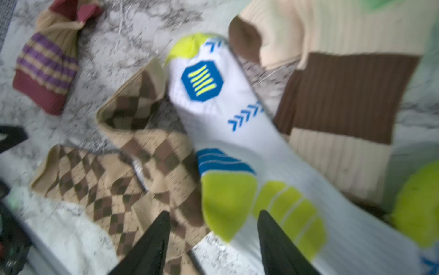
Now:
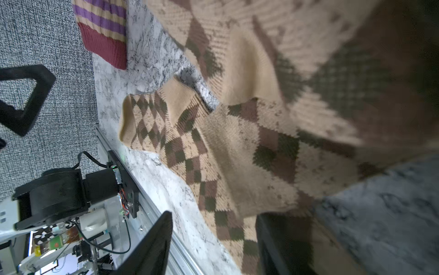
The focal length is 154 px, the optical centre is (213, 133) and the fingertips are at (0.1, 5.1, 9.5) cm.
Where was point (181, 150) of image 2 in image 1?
[109, 207]
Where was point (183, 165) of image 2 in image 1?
[109, 219]
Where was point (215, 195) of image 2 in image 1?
[131, 243]
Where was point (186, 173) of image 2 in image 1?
[110, 225]
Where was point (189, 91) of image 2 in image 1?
[127, 167]
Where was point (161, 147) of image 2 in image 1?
[89, 202]
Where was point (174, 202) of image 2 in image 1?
[87, 252]
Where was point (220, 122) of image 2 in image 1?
[147, 203]
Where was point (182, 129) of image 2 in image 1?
[115, 191]
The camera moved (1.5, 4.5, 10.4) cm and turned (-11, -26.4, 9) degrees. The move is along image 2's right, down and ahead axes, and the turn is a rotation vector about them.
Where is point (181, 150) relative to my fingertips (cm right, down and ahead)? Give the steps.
Same point in image 1: (109, 207)
Lens distortion: small
With the camera's turn undone = (109, 207) rotated by (11, 26.4, -9) degrees = (203, 172)
Disparity in x = 203 - 181 = 22 px
Pixels from centre = 203 - 213 = -10 px
Depth = (focal length * move right - pixels from centre * move ahead) / disparity = (154 * 1.5 - (-10) * 10.4) / 22 = (231 - (-104)) / 22 = 335 / 22 = 15.2 cm
Right of the camera ≈ -3.2 cm
Down from the camera ≈ 1.5 cm
Offset = (right, down, depth) - fingertips = (-3.2, 1.5, 15.2) - (0.1, 5.1, 9.5) = (-3.3, -3.6, 5.7) cm
Between the fingers? no
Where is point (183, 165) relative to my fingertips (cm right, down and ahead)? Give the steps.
Same point in image 1: (109, 219)
Lens distortion: small, but non-square pixels can throw off triangulation
Depth by eye ≈ 16.3 cm
Right of the camera ≈ -3.2 cm
Down from the camera ≈ 3.2 cm
Offset = (right, down, depth) - fingertips = (-3.2, 3.2, 16.3) - (0.1, 5.1, 9.5) = (-3.3, -1.9, 6.8) cm
Between the fingers? no
